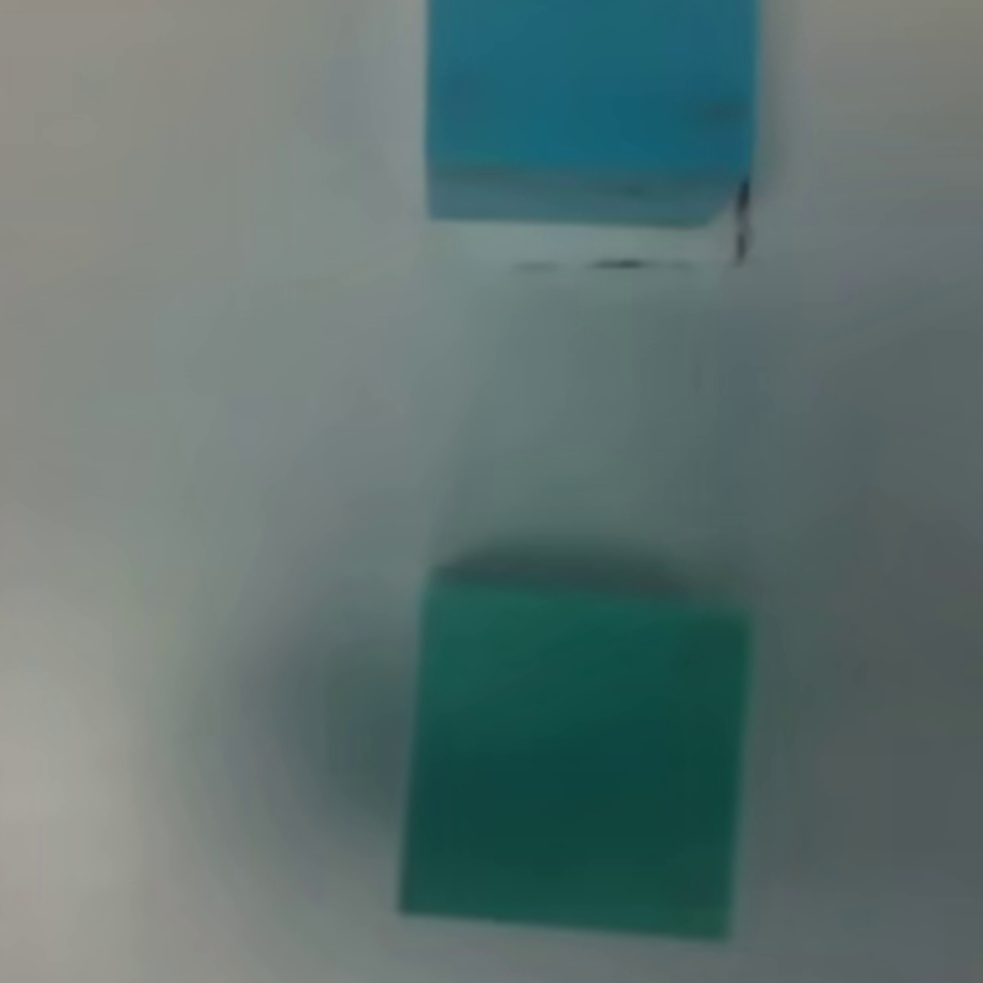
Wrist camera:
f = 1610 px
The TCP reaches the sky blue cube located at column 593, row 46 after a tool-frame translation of 12 mm to the right, 52 mm up and 104 mm forward.
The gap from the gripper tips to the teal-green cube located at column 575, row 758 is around 75 mm.
